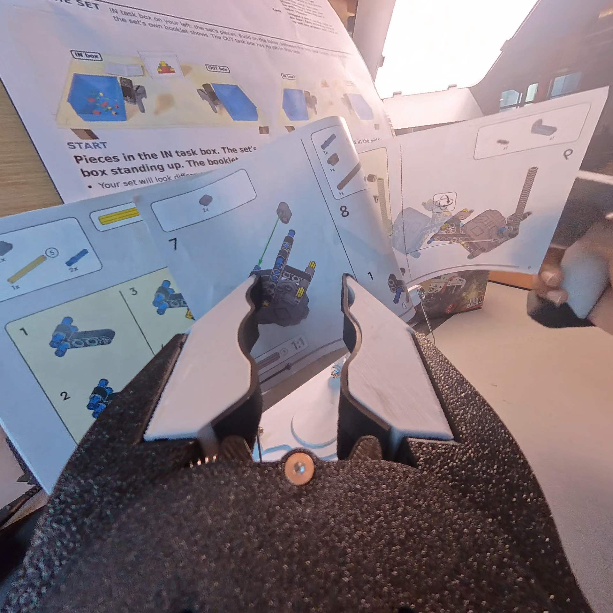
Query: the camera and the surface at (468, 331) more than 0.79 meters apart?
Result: No.
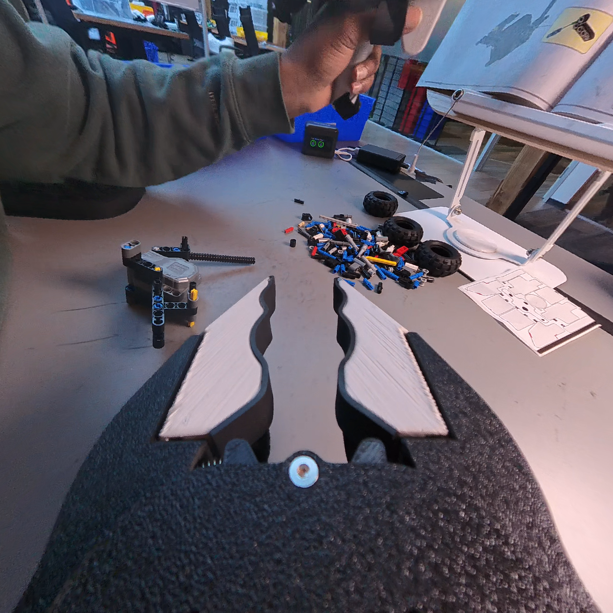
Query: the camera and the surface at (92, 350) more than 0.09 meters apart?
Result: Yes.
